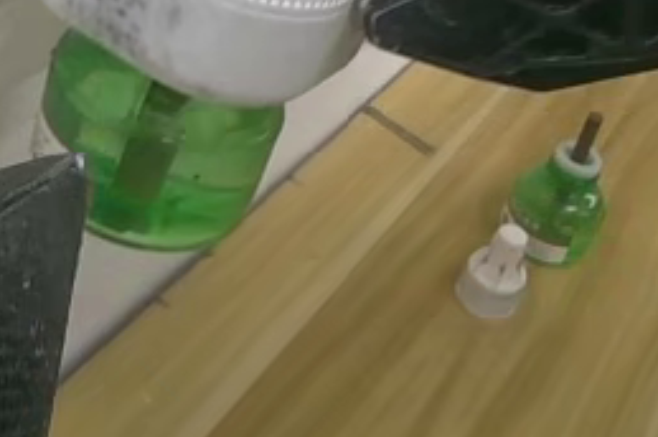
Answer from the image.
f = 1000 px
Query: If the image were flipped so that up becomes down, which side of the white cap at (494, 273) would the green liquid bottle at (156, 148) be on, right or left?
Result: left
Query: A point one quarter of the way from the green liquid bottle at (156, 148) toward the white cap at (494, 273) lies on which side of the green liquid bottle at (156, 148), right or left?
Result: right
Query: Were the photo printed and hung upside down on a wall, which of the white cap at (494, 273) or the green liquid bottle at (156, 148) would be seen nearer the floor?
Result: the green liquid bottle
